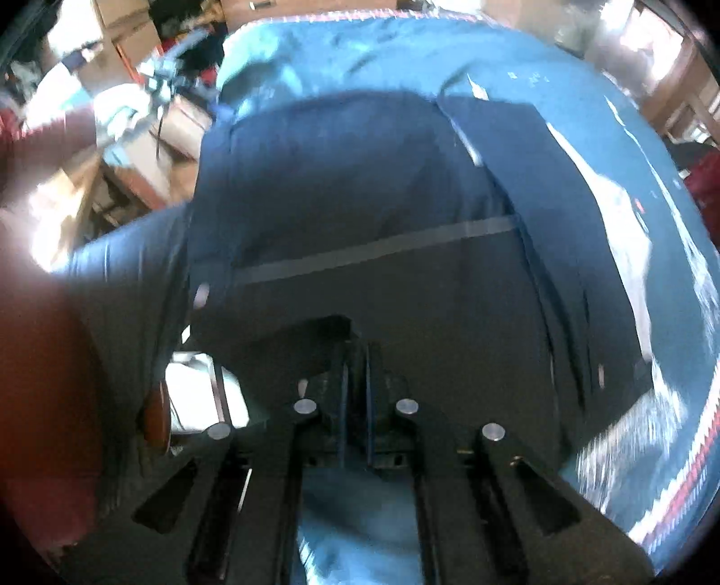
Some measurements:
The z-distance from the camera to the navy garment at pixel [360, 179] is 29.3 centimeters.
Between the spot at pixel [447, 358] and the spot at pixel [410, 421], the lens is nearest to the spot at pixel [410, 421].
The distance between the lens and the spot at pixel [543, 294] is 23.2 centimeters.
The range from the camera to the spot at pixel [436, 156] is 30.6 centimeters.
From where the picture was taken, the spot at pixel [546, 404] is about 20.3 centimeters away.
Seen from the camera, the spot at pixel [486, 74] lies further off than the spot at pixel [573, 196] by about 7.8 centimeters.
The distance separating the navy garment at pixel [360, 179] and the spot at pixel [486, 74] is roughly 40.5 centimeters.
